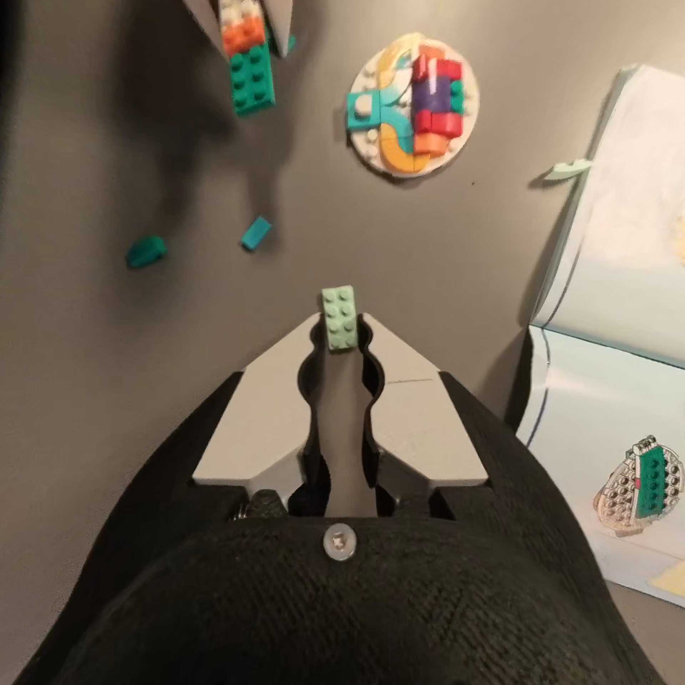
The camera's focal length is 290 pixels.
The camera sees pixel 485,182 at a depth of 6in.
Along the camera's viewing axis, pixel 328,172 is 6in out.
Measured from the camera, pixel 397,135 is 6in away.
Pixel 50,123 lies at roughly 6in from the camera.
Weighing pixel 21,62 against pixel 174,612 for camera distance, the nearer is pixel 174,612.
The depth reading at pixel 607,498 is 5in.
